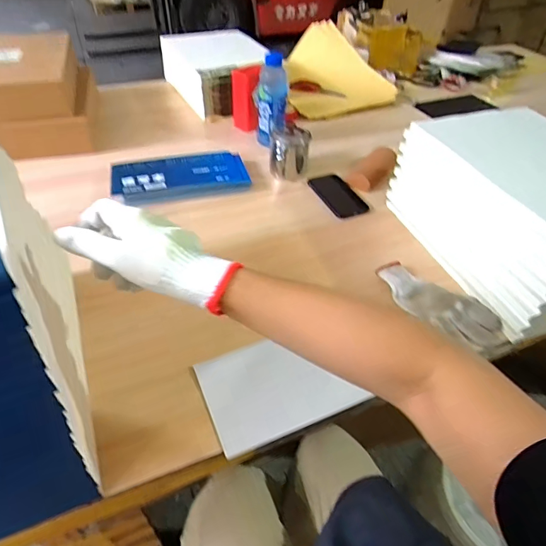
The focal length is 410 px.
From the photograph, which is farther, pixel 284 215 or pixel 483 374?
pixel 284 215

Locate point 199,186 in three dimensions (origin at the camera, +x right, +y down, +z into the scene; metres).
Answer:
(-0.150, -0.176, 0.831)

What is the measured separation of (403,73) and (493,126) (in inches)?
21.19

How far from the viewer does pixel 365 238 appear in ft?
2.573

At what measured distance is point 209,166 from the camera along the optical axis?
882 millimetres

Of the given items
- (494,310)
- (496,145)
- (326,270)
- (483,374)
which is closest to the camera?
(483,374)

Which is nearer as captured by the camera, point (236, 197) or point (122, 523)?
point (122, 523)

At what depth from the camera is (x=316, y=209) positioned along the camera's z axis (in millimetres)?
825

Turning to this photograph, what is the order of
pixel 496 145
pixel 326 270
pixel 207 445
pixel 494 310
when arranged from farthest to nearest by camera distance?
pixel 496 145 > pixel 326 270 > pixel 494 310 > pixel 207 445

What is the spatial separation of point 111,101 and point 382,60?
0.884 metres

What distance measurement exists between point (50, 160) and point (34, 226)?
1.190 ft

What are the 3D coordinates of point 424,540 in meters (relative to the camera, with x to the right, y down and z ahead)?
(0.197, 0.348, 0.528)

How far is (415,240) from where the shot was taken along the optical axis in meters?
0.774

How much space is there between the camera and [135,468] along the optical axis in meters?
0.472

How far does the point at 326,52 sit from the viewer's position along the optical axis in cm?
132.3

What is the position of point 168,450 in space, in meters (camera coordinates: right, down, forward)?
(-0.126, 0.214, 0.488)

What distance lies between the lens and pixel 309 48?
1360 millimetres

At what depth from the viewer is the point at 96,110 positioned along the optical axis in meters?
1.098

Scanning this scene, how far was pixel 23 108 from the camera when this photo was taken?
2.779 ft

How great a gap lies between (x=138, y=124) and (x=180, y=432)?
88.6cm

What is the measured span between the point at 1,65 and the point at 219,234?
64.4 centimetres

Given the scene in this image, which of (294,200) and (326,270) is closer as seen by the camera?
(326,270)

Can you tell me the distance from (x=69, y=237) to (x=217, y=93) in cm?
85.4
